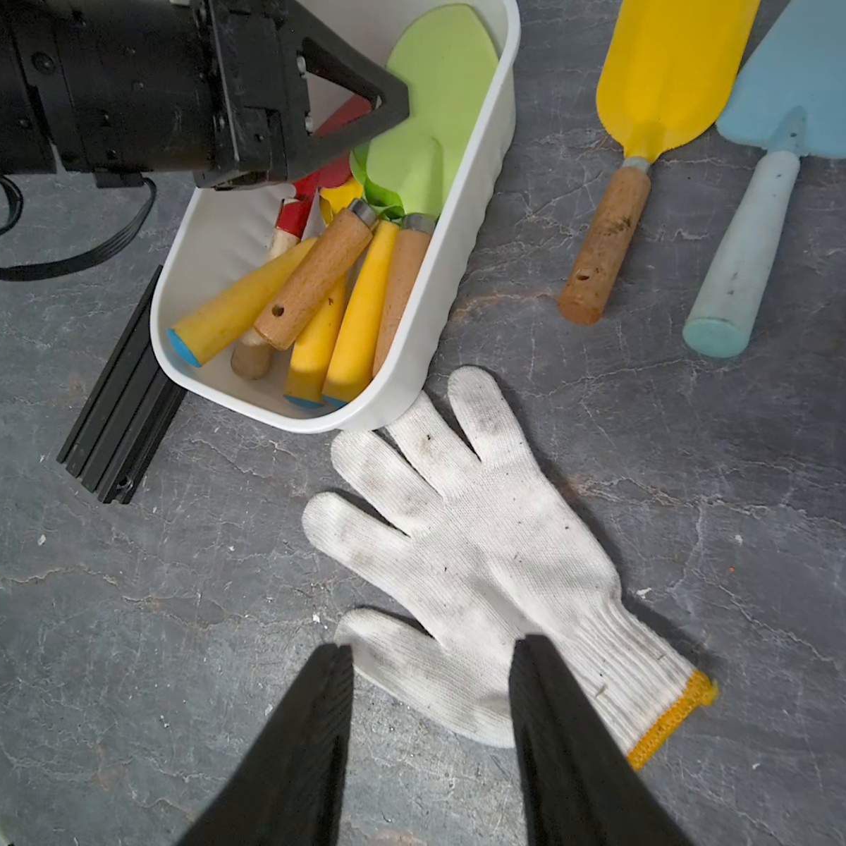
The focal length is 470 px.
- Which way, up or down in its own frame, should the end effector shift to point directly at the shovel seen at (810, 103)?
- up
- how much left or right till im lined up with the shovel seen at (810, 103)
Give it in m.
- 0.189 metres to the right
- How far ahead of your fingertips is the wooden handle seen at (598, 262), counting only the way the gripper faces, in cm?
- 17.6 centimetres
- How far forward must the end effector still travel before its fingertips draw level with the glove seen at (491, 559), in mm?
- 124 millimetres
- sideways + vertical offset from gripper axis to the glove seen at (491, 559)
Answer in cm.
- 2.9 centimetres to the right and 8.5 centimetres down
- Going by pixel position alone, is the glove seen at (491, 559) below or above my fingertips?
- above
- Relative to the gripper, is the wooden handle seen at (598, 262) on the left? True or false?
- false
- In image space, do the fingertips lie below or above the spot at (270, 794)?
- above
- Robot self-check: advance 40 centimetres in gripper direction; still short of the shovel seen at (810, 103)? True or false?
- false
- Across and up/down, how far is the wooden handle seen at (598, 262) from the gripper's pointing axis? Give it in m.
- 0.080 metres to the right and 0.044 metres up
